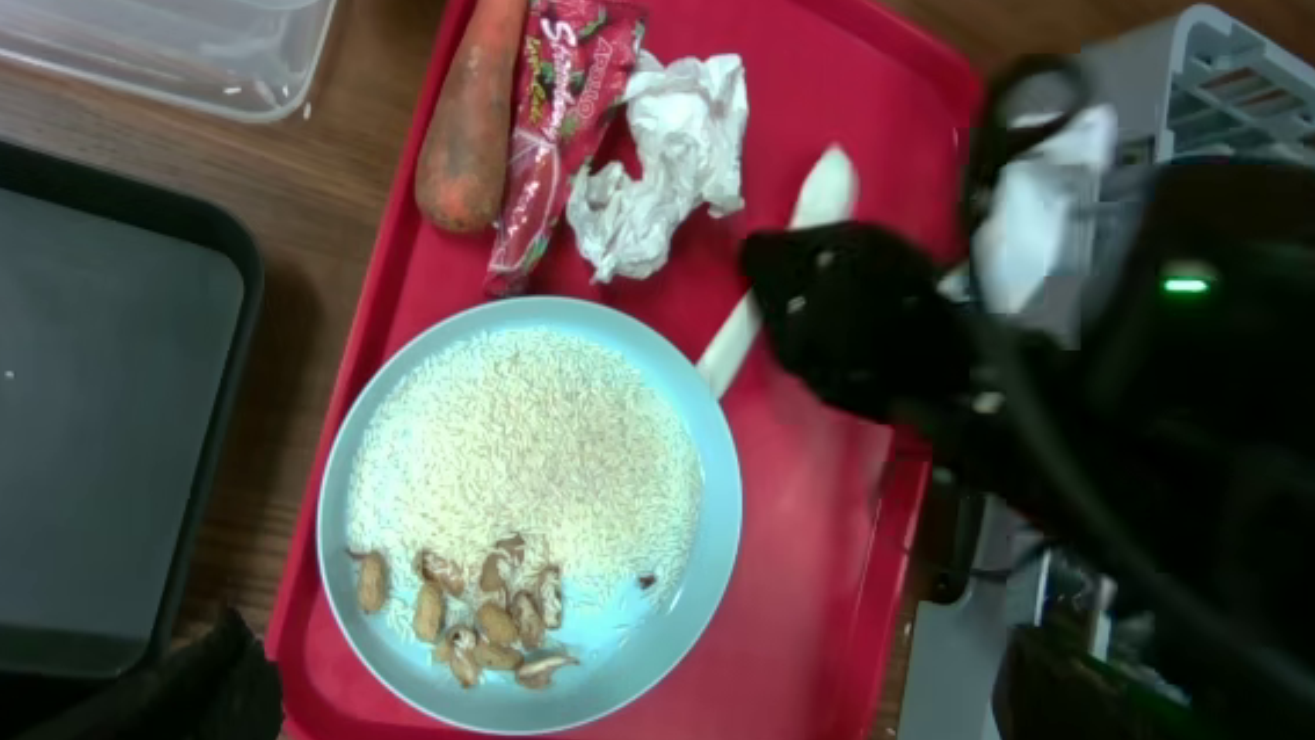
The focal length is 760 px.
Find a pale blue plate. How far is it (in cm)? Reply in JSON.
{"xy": [499, 708], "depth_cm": 32.0}
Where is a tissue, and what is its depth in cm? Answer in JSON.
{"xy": [685, 96], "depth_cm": 32.0}
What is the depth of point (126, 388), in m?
0.275
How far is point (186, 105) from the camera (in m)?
0.283
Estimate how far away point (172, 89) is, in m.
0.279
